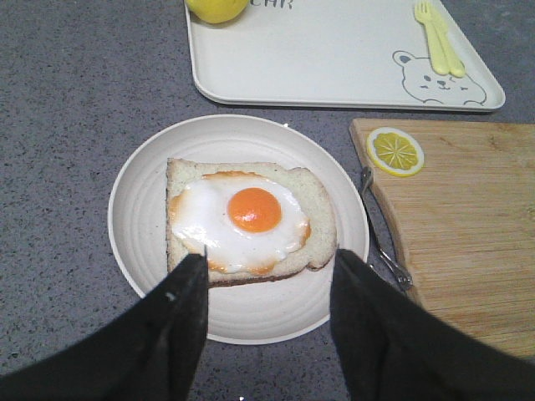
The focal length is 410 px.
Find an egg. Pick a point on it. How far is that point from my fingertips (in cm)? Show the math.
Where the fingertips would meet: pixel (266, 300), depth ≈ 11.6 cm
Egg: pixel (240, 216), depth ≈ 31.0 cm
Forward = object depth − fingertip depth = 31.0 − 11.6 = 19.4 cm
Right of the fingertips ≈ -2.1 cm
Down from the fingertips ≈ -0.8 cm
Total distance = √(forward² + right² + down²) = √(19.4² + (-2.1)² + (-0.8)²) = 19.5 cm
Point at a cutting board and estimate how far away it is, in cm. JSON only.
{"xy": [460, 217], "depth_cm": 37.2}
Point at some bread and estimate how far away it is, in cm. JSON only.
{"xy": [314, 255], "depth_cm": 31.7}
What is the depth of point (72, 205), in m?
0.32
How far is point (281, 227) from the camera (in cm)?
31.6
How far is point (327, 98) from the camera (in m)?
0.46
